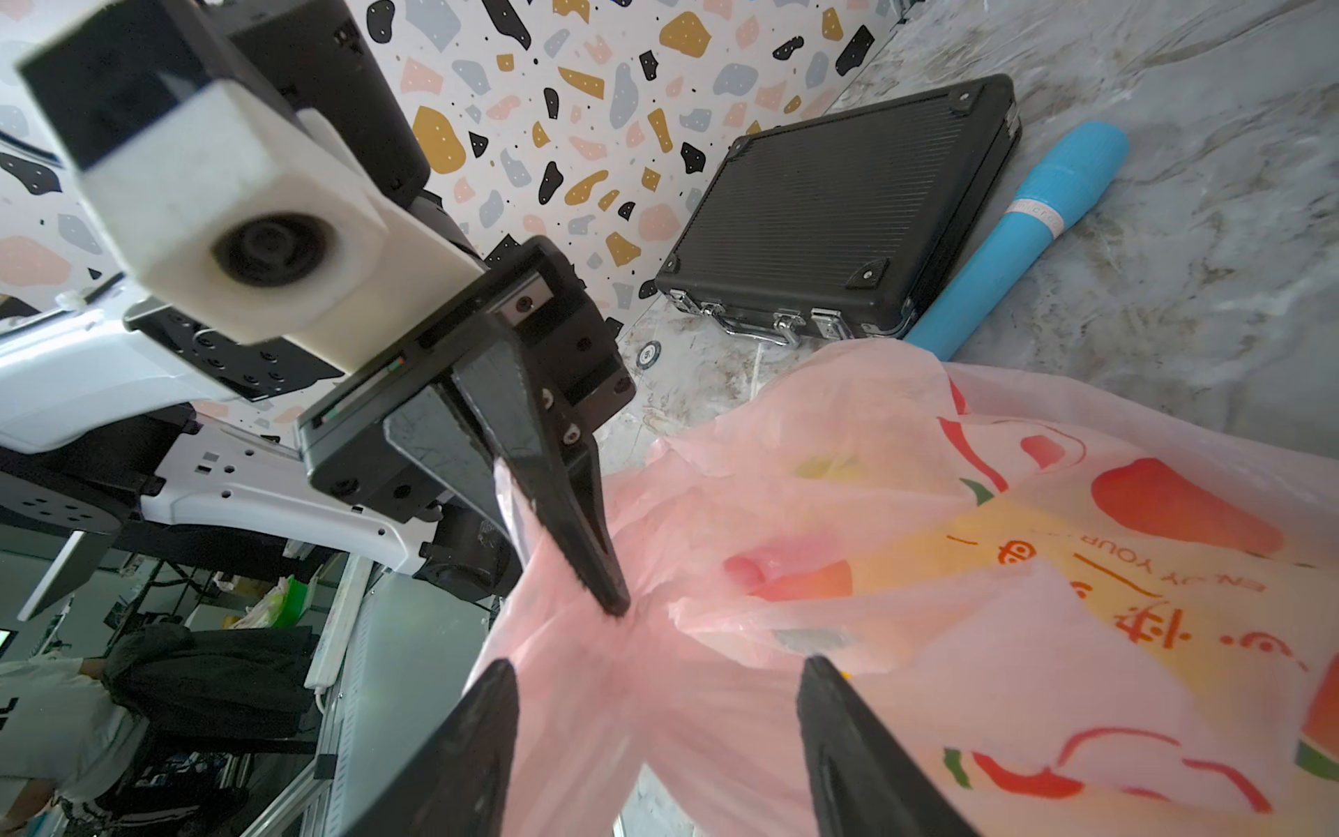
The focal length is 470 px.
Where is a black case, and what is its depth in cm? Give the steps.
Position in the image: (830, 224)
Edge pixels: (657, 276), (987, 195)
Apparent span = sqrt((987 - 657)^2 + (276 - 195)^2) = 340 px
Real span: about 31.6 cm
Distance from the camera = focal length * real span / apparent span = 470 * 31.6 / 340 = 43.7 cm
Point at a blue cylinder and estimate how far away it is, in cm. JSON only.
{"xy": [1062, 190], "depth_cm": 30.8}
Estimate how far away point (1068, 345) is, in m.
0.299
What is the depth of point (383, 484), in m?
0.154
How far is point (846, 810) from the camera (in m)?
0.077
